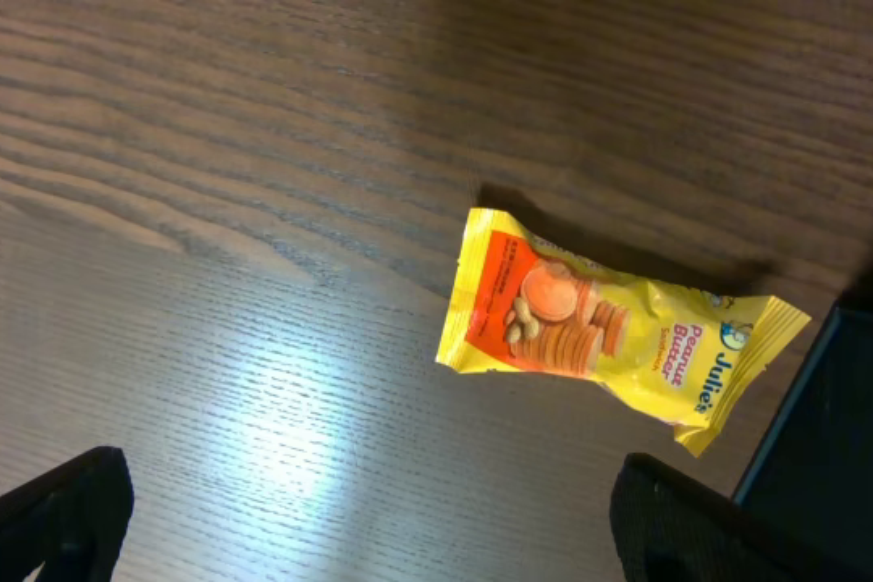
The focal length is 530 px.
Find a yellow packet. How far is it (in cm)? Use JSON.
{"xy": [560, 316], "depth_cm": 18.9}
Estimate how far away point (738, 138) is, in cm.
19.8
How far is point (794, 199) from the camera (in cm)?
20.1
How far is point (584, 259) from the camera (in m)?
0.205
